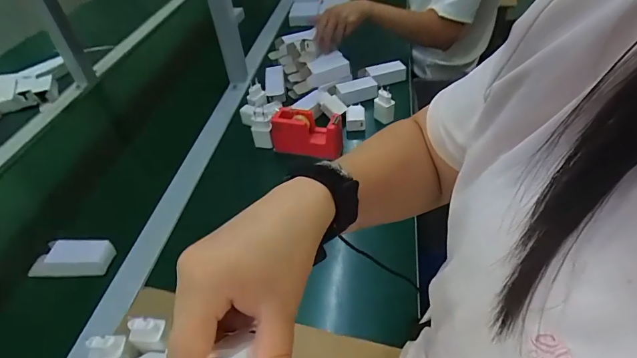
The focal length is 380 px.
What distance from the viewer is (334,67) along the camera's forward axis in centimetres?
87.0

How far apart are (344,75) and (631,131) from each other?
0.77m

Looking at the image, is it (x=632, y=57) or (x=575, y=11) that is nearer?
(x=632, y=57)

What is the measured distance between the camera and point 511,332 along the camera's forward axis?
0.581 feet

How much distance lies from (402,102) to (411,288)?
536 mm

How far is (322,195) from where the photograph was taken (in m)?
0.24

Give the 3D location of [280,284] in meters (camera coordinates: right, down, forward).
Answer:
(-0.020, 0.055, 0.198)

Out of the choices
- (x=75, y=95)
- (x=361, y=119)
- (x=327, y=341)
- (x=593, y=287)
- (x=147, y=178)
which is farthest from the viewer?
(x=75, y=95)

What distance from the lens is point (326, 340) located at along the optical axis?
47.1 cm

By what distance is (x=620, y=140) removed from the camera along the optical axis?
0.512 feet

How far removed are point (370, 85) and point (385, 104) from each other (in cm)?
9.8

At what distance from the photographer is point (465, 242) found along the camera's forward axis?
0.22 metres

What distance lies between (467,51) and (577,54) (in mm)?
1136

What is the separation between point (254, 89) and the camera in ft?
2.75

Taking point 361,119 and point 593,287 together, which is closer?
point 593,287

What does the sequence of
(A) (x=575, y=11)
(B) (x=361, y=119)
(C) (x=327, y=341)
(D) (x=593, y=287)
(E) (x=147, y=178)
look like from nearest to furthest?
(D) (x=593, y=287) → (A) (x=575, y=11) → (C) (x=327, y=341) → (B) (x=361, y=119) → (E) (x=147, y=178)

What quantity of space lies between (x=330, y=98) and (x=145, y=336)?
565 mm

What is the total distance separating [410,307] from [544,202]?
1.268ft

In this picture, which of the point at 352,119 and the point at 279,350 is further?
the point at 352,119

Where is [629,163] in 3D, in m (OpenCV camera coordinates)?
(0.124, -0.006, 0.152)

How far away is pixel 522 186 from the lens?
187 mm

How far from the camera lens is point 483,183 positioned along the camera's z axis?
21.8cm

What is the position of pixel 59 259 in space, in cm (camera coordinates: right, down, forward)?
(-40.8, 12.7, 59.8)
